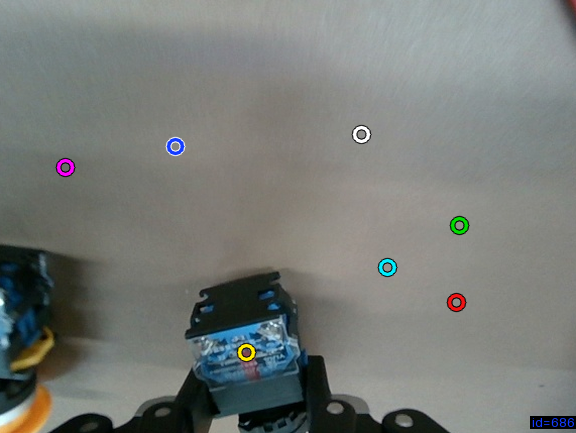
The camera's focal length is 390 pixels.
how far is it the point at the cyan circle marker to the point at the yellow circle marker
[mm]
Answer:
64 mm
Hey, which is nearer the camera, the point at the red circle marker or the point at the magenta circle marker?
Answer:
The point at the magenta circle marker
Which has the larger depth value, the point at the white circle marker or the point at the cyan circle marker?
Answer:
The point at the cyan circle marker
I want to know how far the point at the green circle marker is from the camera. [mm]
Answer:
148 mm
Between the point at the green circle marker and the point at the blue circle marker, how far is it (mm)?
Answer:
108 mm
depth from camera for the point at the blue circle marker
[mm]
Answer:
133 mm
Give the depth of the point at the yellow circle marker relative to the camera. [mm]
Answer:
134 mm
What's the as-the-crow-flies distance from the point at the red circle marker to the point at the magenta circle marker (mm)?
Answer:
160 mm
